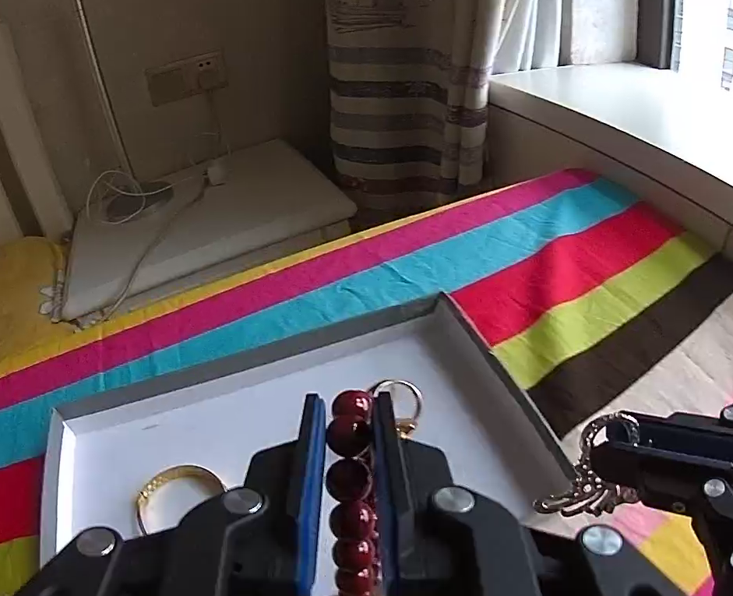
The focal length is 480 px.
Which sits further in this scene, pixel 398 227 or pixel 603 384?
pixel 398 227

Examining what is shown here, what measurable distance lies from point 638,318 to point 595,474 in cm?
24.3

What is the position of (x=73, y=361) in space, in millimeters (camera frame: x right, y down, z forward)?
(-254, 57, 359)

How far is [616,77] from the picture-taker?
663 mm

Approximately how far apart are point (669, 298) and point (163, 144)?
1.019 metres

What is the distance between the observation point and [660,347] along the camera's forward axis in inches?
12.50

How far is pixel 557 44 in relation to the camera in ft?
2.256

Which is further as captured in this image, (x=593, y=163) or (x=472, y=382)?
(x=593, y=163)

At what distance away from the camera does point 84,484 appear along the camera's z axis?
264 mm

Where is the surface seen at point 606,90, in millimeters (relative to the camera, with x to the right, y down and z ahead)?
(356, -302, 596)

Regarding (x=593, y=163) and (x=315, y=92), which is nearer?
(x=593, y=163)

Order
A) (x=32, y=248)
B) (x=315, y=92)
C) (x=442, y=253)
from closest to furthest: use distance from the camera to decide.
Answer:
(x=442, y=253) < (x=32, y=248) < (x=315, y=92)

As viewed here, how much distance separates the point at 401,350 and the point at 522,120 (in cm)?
44.8

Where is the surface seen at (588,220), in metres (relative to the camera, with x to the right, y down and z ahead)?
(0.231, -0.079, 0.456)

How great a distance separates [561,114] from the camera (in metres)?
0.552

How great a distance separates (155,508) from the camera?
0.253m

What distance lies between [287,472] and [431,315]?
263 millimetres

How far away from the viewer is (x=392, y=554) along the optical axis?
0.243ft

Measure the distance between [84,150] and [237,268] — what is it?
20.13 inches

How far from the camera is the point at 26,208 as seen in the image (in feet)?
2.890

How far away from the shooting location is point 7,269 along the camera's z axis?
77.3 cm

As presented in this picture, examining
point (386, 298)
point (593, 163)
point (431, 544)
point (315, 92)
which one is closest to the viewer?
point (431, 544)

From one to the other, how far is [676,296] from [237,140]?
983 millimetres
